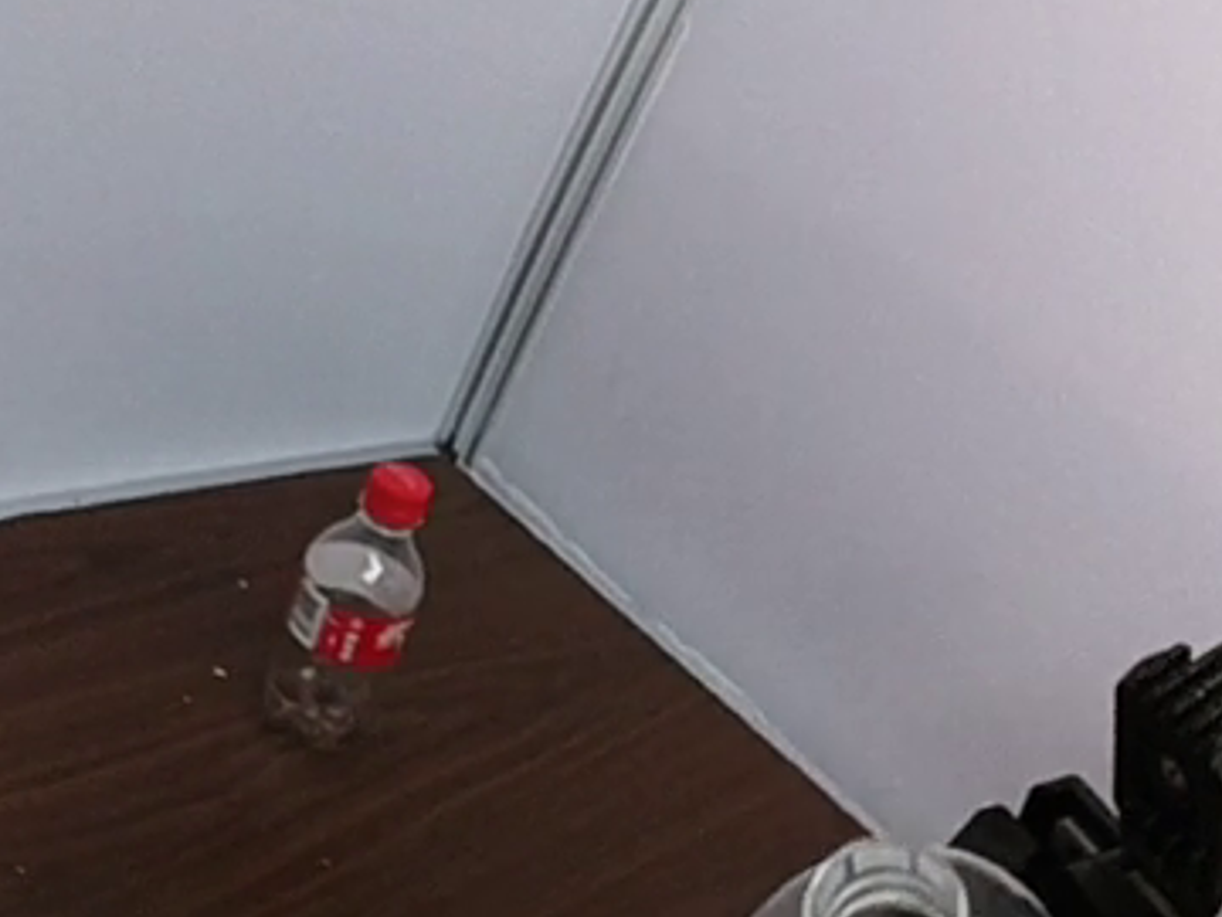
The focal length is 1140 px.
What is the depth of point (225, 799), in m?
0.538
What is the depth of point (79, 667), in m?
0.561
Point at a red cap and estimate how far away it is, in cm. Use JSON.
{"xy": [402, 494], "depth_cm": 52.3}
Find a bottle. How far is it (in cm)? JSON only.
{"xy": [364, 579], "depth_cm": 54.1}
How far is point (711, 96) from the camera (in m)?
0.786
